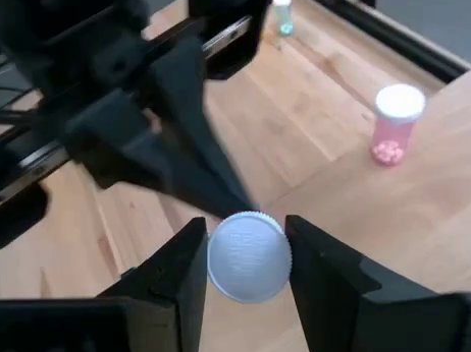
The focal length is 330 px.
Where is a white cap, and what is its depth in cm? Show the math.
Location: (250, 258)
Endpoints: (249, 212), (249, 302)
Size in pixels = 302 - 212 = 90 px
Physical size ~ 2.6 cm
Distance from the camera = focal length * physical size / size in pixels = 330 * 2.6 / 90 = 9.5 cm
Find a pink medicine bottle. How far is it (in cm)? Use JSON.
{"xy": [400, 97], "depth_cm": 19.8}
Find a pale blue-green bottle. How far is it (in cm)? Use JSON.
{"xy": [284, 24], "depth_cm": 55.8}
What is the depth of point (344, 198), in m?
0.241
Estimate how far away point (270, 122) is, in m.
0.479
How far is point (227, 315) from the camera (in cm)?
22.4
